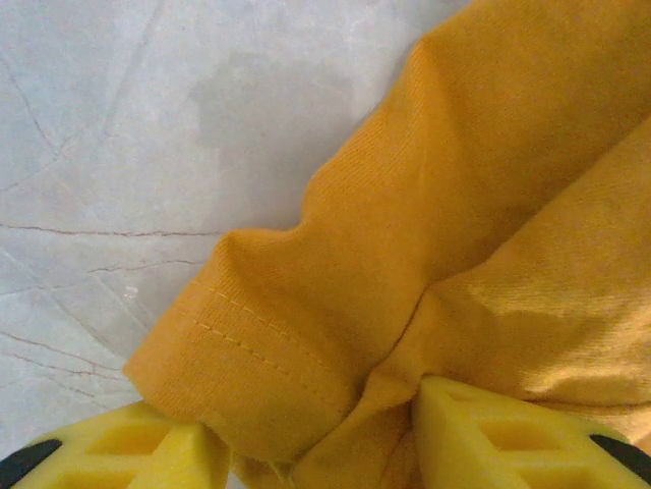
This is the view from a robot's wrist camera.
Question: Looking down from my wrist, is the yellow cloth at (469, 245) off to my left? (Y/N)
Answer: N.

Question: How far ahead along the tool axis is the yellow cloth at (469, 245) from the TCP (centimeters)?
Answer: Only counting the approach direction, the yellow cloth at (469, 245) is forward of the fingertip plane by 0.9 cm.

